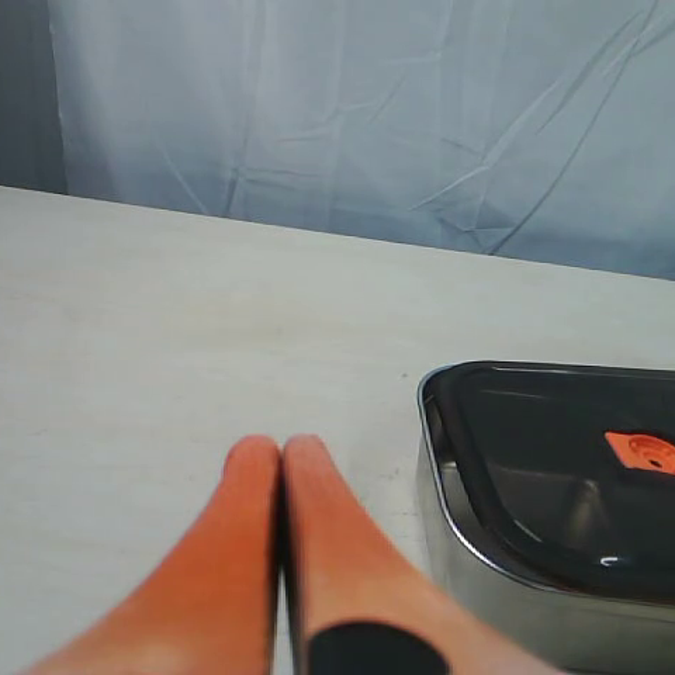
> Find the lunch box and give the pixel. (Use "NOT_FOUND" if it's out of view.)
column 557, row 598
